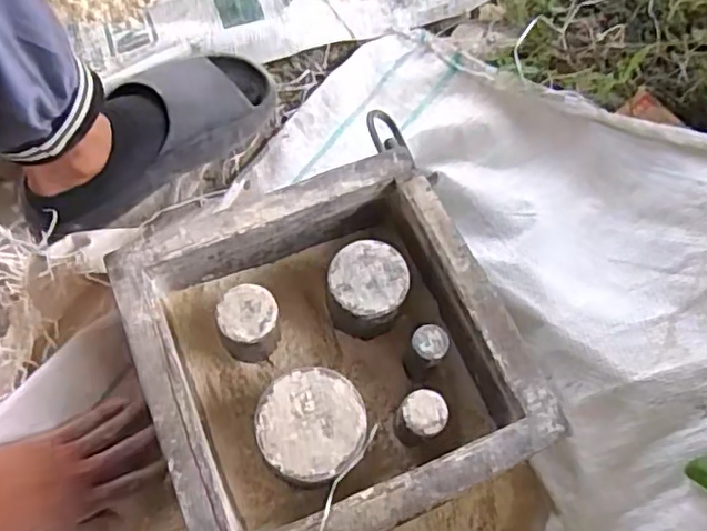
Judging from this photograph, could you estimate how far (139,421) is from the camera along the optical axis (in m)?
0.540

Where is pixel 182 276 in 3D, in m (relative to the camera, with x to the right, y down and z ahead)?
(-0.130, 0.008, 0.502)

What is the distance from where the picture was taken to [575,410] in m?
0.492

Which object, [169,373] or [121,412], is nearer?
[169,373]

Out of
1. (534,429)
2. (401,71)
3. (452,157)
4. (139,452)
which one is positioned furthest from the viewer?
(401,71)

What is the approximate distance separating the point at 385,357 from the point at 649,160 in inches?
10.90

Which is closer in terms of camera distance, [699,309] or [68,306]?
[699,309]

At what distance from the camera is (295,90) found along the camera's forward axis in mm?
670

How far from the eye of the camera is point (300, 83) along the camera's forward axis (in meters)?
0.670

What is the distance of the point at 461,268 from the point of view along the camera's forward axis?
1.549 ft

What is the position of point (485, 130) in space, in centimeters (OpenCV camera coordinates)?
(12.4, -12.7, 61.9)

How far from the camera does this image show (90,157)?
0.522m

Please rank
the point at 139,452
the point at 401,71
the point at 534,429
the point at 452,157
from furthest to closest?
the point at 401,71, the point at 452,157, the point at 139,452, the point at 534,429

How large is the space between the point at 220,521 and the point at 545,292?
0.297m

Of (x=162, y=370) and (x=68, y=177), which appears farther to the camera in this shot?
(x=68, y=177)

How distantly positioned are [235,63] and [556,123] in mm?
310

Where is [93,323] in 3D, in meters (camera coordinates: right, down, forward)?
(-0.211, 0.047, 0.534)

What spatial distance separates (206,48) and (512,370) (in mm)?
440

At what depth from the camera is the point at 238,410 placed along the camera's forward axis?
0.500m

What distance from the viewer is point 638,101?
65.3 centimetres

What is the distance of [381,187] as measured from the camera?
507mm

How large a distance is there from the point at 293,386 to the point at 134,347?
11.1 cm

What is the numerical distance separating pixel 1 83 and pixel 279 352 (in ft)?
0.862
